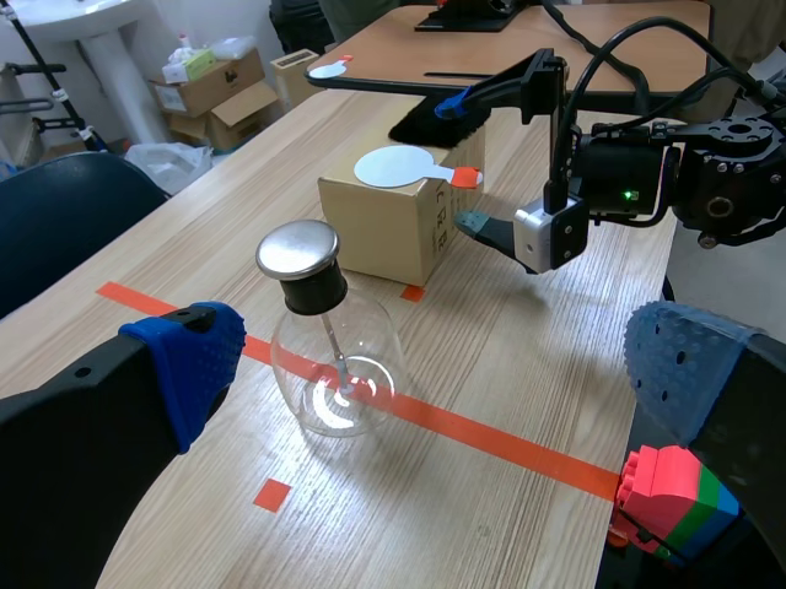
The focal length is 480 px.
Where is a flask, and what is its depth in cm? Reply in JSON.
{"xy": [337, 358], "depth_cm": 31.0}
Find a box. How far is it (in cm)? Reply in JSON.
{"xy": [397, 232], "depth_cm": 42.6}
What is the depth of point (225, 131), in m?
2.274
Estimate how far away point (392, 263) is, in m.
0.455
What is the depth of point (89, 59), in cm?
217.5
